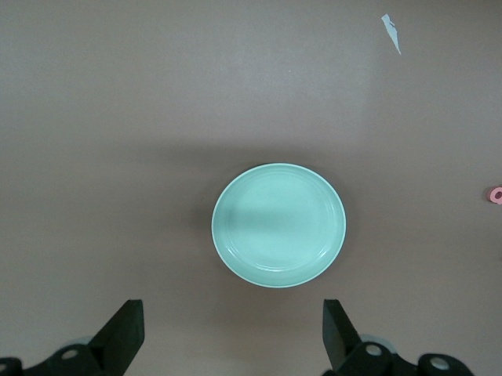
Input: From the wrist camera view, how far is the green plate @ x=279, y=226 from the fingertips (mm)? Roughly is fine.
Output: 310
